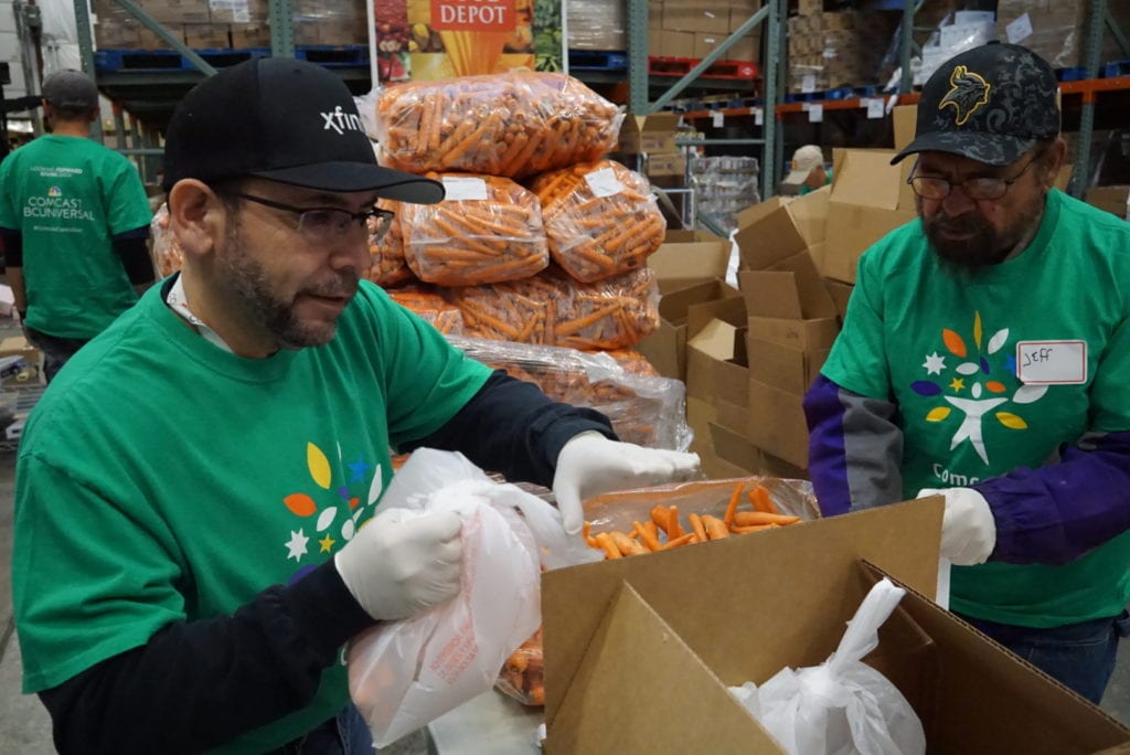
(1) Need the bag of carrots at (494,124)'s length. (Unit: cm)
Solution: 47.3 cm
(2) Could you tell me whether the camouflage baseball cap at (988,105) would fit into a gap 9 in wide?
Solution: yes
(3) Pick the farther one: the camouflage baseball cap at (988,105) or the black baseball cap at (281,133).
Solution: the camouflage baseball cap
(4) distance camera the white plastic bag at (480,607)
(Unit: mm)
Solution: 1335 mm
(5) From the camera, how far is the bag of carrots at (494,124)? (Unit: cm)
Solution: 259.7 cm
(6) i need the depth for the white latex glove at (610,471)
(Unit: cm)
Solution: 159.2 cm
